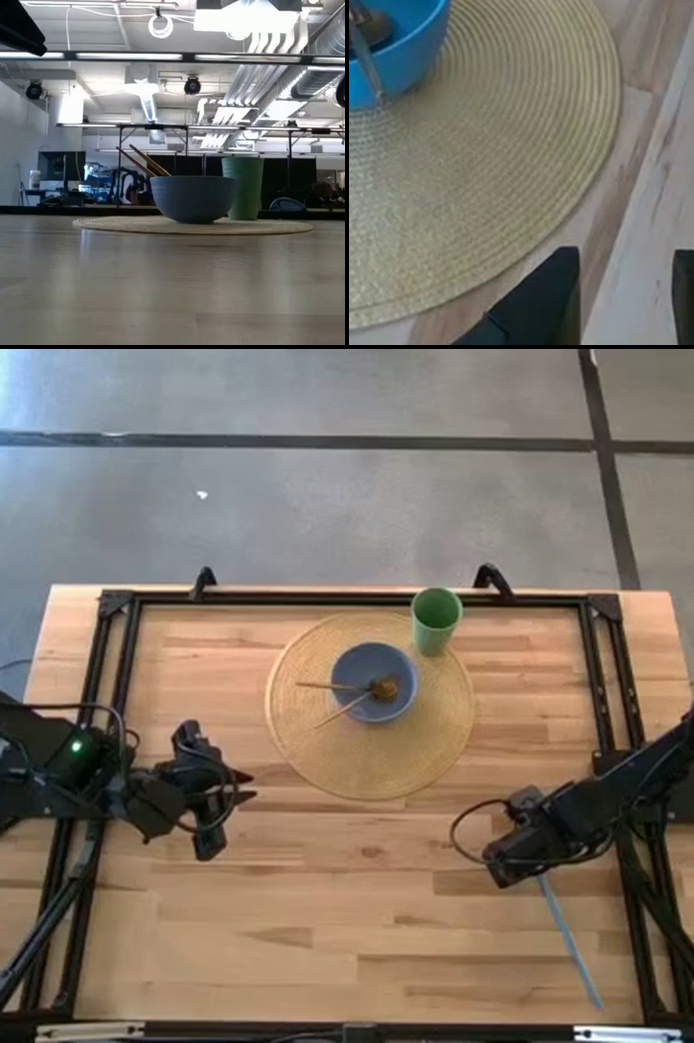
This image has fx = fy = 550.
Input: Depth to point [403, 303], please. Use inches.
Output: Approx. 12.5 inches.
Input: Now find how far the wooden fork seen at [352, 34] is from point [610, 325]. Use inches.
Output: Approx. 8.8 inches.
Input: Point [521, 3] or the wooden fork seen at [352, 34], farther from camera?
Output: Point [521, 3].
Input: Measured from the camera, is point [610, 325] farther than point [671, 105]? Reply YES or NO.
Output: NO.
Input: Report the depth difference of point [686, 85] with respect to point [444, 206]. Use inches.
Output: Approx. 2.1 inches.
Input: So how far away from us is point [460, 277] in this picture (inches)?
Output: Approx. 12.8 inches.
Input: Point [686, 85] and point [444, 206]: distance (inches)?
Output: Approx. 7.9 inches.
